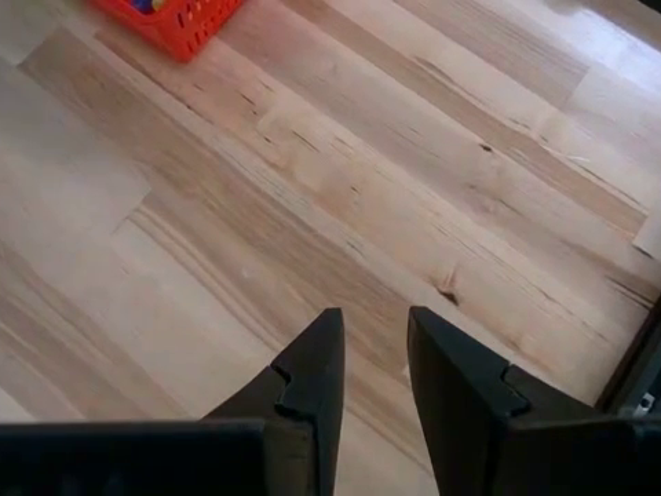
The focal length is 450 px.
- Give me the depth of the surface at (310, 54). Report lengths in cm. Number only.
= 27.3
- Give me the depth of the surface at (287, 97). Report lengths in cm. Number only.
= 26.7
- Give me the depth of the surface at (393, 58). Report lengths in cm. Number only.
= 27.2
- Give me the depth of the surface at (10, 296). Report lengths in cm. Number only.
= 24.1
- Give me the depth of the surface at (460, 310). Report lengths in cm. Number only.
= 23.8
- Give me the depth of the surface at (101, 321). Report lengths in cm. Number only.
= 23.8
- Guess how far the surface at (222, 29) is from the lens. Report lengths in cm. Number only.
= 27.7
